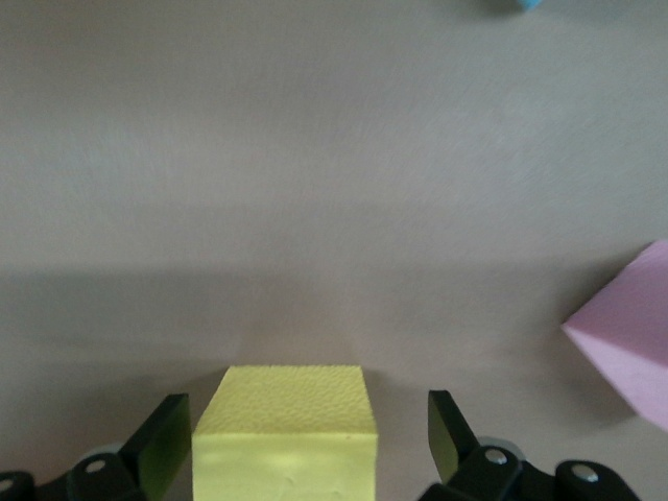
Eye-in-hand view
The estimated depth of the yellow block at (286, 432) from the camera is 13 cm.
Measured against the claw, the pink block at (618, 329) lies right.
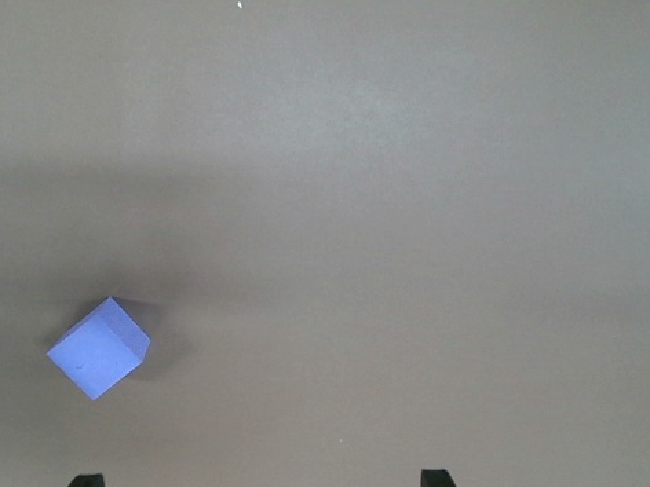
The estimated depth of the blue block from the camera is 48 cm.
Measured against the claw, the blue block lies left.
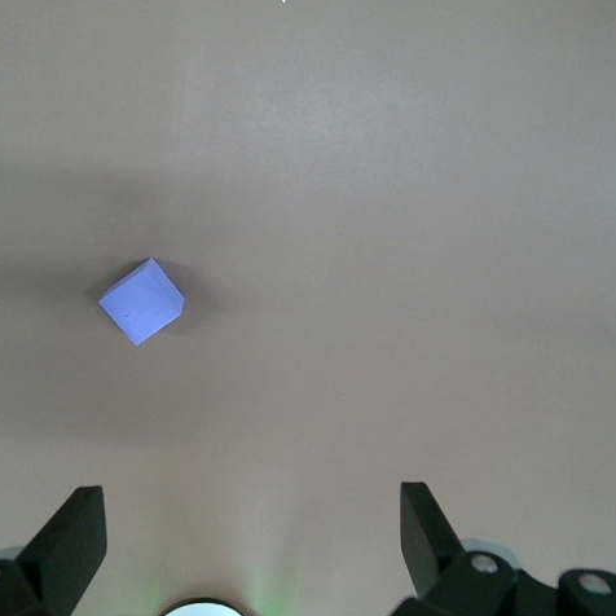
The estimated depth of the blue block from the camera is 51 cm.
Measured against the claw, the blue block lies left.
